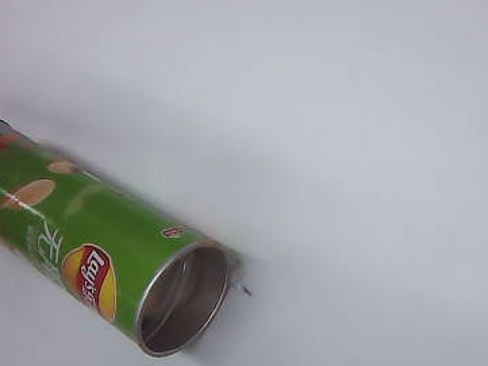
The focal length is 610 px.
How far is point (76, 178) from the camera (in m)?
0.358
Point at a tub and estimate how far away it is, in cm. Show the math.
Pixel: (66, 234)
Edges: (44, 274), (104, 179)
Size in pixels = sqrt((104 - 44)^2 + (274 - 179)^2) = 112 px
Real size ≈ 6.2 cm
Depth = focal length * real size / size in pixels = 610 * 6.2 / 112 = 33.8 cm
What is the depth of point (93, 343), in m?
0.391
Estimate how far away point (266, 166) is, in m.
0.392
